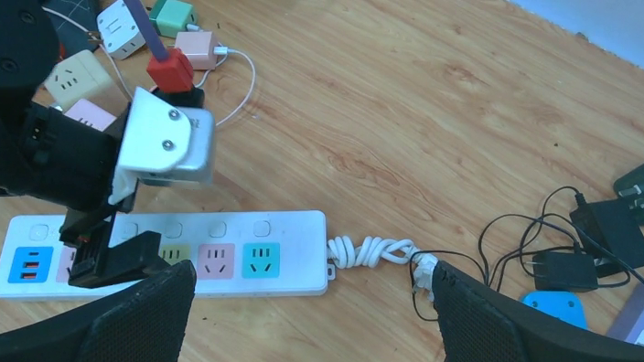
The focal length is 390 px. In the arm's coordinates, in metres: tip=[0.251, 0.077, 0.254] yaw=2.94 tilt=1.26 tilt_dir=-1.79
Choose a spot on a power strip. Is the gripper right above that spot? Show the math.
Power strip: pixel (255, 251)
Going straight down, the gripper lands at: (306, 335)
Gap right in the image ~ -0.049 m
Gap up in the image ~ 0.072 m
Image right, in the arm's axes = (cos(yaw), sin(yaw)) = (cos(2.94), sin(2.94)) = (-0.980, 0.200)
Image up, in the arm's axes = (-sin(yaw), cos(yaw)) = (-0.200, -0.980)
Move = gap right * image right + gap up * image up = -0.049 * (-0.980, 0.200) + 0.072 * (-0.200, -0.980) = (0.034, -0.080) m
New position = tip + move = (0.251, 0.077) + (0.034, -0.080) = (0.285, -0.003) m
Distance to move = sqrt(0.034**2 + (-0.080)**2) = 0.087 m
Lined up (within 0.02 m)? 0.087 >= 0.02, so no
